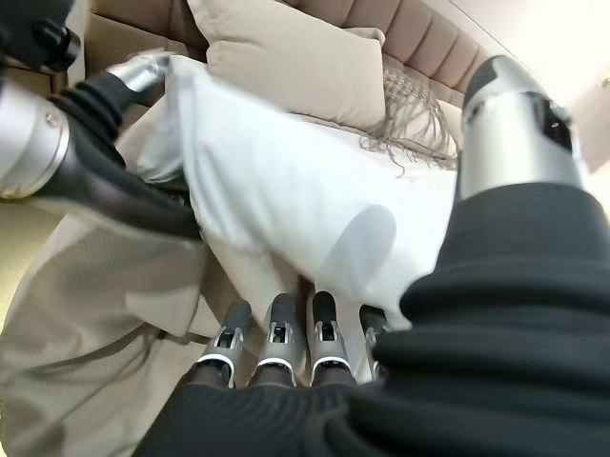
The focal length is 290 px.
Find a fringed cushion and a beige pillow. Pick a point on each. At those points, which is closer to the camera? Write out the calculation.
Fringed cushion: at (416, 134), depth ~ 104.8 cm
Beige pillow: at (295, 72), depth ~ 79.9 cm
Depths: 79.9 < 104.8
Closer: beige pillow
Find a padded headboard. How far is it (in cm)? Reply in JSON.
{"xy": [419, 37], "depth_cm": 121.1}
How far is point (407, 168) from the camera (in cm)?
94.6
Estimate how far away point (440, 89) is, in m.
1.44
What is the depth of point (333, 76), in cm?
87.2
